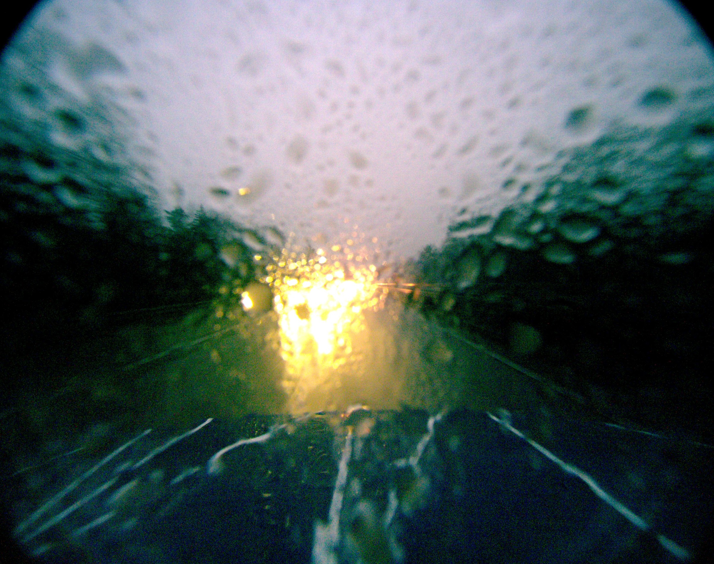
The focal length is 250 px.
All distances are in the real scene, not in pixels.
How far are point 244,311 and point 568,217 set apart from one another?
1586 inches

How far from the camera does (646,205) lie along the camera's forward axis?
2795 centimetres

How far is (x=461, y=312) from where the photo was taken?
1155cm

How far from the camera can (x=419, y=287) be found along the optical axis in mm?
19078

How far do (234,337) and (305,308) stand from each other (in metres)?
6.70

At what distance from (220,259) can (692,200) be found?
5666 cm

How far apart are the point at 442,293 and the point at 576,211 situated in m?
30.5

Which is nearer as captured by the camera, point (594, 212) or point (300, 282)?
point (594, 212)

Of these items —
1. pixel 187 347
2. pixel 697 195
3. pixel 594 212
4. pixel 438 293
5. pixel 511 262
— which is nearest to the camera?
pixel 187 347

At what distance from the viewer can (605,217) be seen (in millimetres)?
33425

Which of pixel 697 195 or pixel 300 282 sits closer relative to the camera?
pixel 697 195

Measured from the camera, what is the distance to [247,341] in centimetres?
767

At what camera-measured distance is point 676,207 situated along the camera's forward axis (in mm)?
25690

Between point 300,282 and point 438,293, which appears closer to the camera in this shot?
point 438,293

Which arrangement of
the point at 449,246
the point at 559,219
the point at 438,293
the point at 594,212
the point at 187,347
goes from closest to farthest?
the point at 187,347
the point at 438,293
the point at 594,212
the point at 559,219
the point at 449,246

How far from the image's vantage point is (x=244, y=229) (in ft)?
142

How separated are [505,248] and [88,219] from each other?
6636cm

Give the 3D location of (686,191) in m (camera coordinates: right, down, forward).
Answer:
(29.61, -8.39, 22.62)

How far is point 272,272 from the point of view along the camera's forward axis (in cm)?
2906

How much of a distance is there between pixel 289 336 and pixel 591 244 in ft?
139

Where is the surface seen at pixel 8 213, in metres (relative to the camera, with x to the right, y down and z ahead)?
(-20.90, -4.24, 14.97)

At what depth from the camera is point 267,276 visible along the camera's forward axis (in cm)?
2917

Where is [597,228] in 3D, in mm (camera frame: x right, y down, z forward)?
(31610, -7461, 33210)
